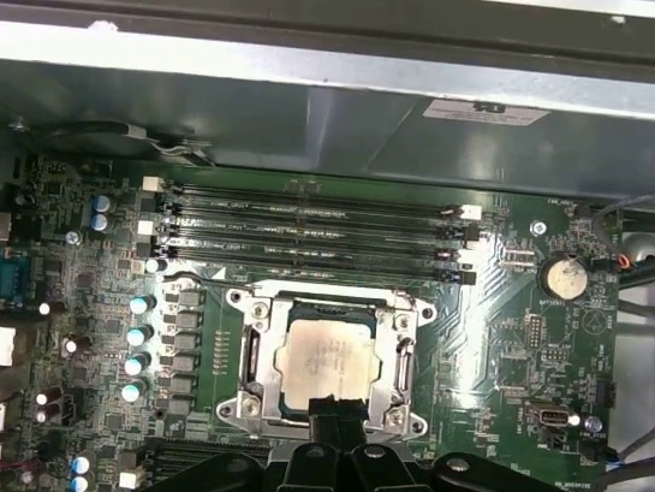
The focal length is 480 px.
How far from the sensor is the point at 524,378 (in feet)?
0.793

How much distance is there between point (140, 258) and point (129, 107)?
9.1 centimetres

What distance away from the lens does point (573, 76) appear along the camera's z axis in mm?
90

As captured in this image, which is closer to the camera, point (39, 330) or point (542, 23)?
point (542, 23)

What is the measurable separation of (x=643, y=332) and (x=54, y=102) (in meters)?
0.297

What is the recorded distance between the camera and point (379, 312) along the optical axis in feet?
0.758

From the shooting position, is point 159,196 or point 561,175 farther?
point 159,196

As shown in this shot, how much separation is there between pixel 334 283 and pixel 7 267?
0.516 ft

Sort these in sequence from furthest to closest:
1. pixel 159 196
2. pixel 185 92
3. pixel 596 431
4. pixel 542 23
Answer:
pixel 596 431 > pixel 159 196 > pixel 185 92 > pixel 542 23

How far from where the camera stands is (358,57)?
3.42 inches

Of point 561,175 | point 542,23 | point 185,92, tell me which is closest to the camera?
point 542,23

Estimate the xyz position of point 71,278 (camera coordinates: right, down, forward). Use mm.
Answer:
(-127, 16, 230)

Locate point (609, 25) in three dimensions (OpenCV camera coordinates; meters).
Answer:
(0.052, -0.041, 0.089)

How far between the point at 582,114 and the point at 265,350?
0.174 m

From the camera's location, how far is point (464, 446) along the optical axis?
0.240 meters

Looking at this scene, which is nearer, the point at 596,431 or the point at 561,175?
the point at 561,175

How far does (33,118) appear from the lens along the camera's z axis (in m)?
0.172

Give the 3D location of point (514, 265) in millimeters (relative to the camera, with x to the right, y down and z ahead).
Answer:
(94, 10, 242)

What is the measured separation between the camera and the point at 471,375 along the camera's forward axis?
24.0 cm

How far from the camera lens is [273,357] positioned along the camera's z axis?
8.96 inches

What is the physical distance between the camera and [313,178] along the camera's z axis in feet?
0.776

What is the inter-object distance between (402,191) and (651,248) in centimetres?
14.2

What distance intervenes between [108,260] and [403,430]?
167 mm
